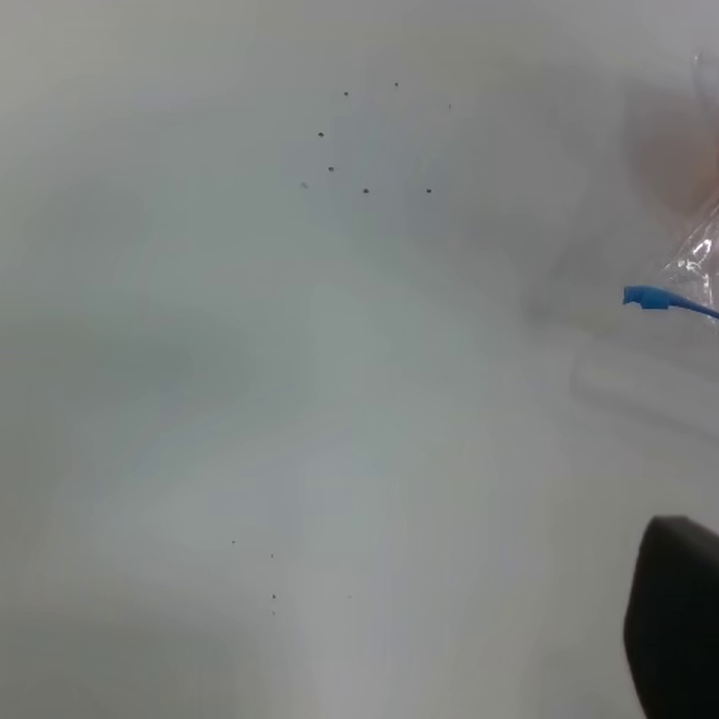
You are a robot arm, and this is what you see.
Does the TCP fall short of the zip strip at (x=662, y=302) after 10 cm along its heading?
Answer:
yes
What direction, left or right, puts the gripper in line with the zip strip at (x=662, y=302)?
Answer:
right
